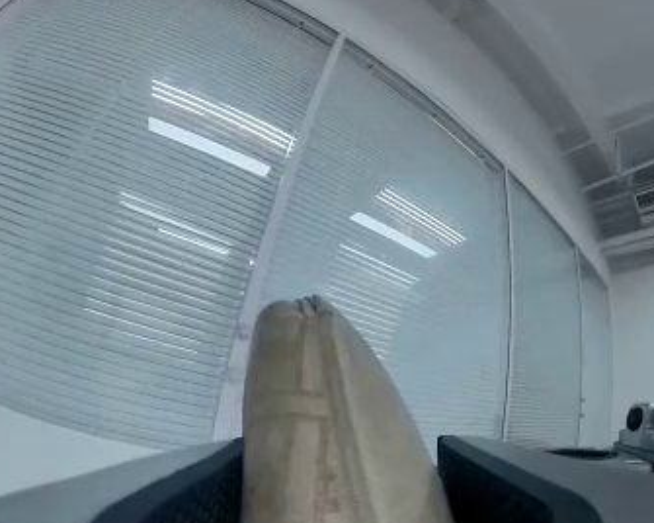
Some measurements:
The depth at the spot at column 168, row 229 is 64 centimeters.
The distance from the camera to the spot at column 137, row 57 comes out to 70 centimeters.
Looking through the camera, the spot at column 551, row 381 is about 128 centimeters away.
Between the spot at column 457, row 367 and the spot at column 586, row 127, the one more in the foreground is the spot at column 457, row 367.
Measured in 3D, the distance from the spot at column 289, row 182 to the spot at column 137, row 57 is 59 centimeters.
